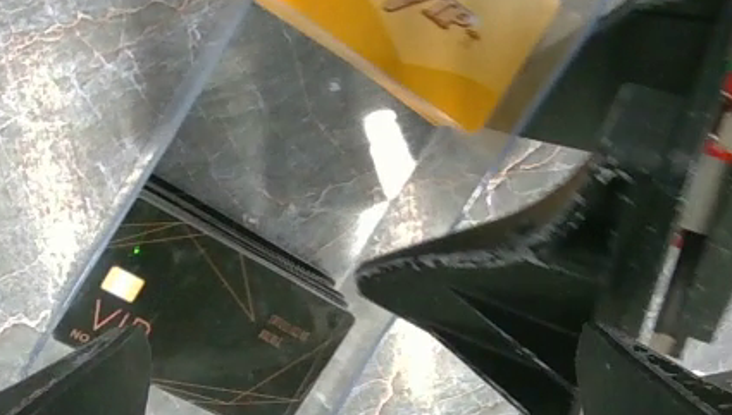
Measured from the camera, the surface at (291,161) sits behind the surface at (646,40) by 51 millimetres.
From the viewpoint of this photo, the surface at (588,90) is 254 millimetres away.
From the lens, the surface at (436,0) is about 244 millimetres away.
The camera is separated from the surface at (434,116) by 256 millimetres.
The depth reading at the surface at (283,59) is 276 millimetres.
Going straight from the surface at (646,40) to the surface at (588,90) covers 26 millimetres.
